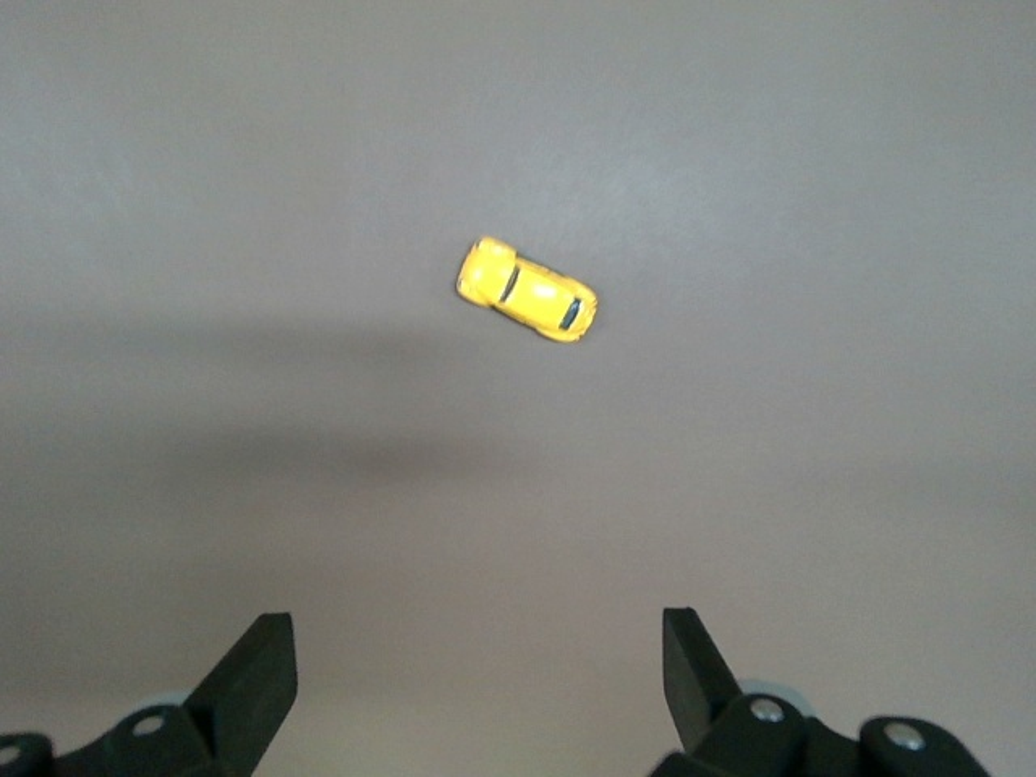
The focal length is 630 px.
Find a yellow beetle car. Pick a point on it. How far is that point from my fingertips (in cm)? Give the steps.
Where the fingertips would meet: at (480, 619), depth ≈ 16.4 cm
Yellow beetle car: at (541, 298), depth ≈ 45.0 cm
Forward = object depth − fingertip depth = 45.0 − 16.4 = 28.6 cm
Right of the fingertips ≈ 2.5 cm
Down from the fingertips ≈ -12.6 cm
Total distance = √(forward² + right² + down²) = √(28.6² + 2.5² + (-12.6)²) = 31.4 cm
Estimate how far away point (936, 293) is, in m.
0.488
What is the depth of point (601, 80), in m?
0.449
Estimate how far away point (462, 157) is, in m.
0.458
